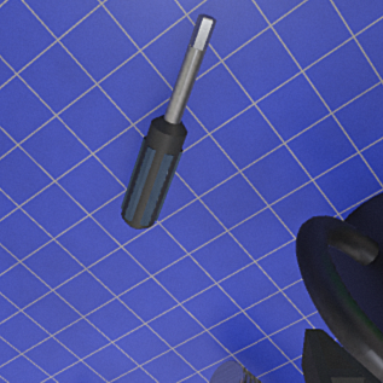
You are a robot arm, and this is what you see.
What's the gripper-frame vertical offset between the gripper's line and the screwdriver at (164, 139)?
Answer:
Offset is 1.3 centimeters up.
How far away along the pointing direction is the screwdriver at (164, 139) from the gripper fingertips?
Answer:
Still 7.8 centimeters.
